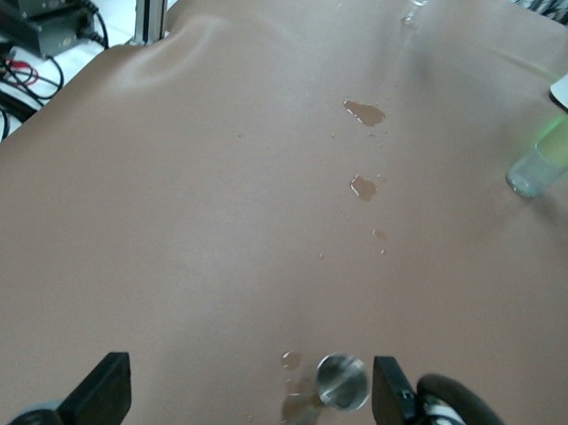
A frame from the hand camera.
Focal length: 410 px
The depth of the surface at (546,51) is 1378 mm.
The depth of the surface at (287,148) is 692 mm.
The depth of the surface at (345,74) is 898 mm.
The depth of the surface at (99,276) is 461 mm.
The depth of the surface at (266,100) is 757 mm.
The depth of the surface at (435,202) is 719 mm.
